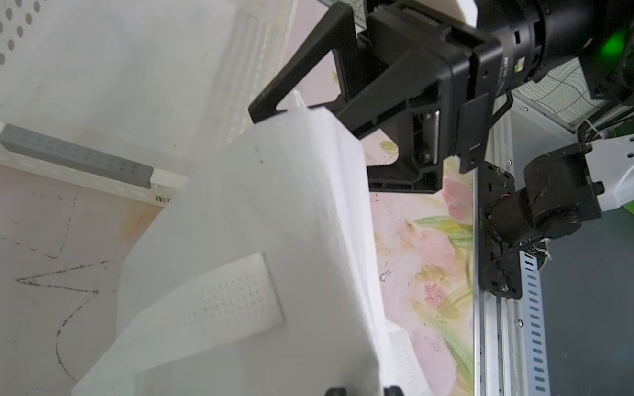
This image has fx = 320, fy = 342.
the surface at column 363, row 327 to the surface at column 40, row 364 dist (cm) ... 27.6
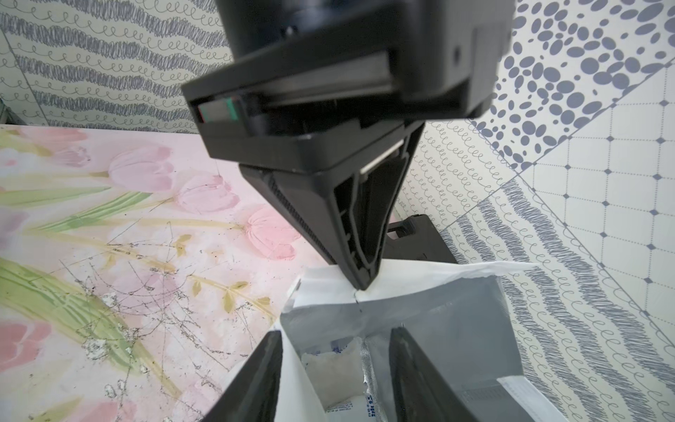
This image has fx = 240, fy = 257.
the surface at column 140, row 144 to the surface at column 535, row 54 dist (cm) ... 71.8
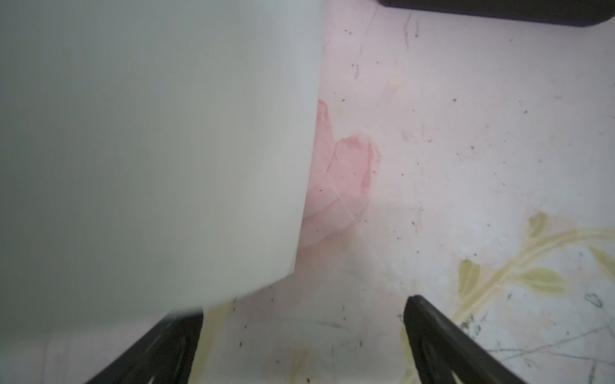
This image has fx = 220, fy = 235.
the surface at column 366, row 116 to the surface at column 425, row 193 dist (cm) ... 6.2
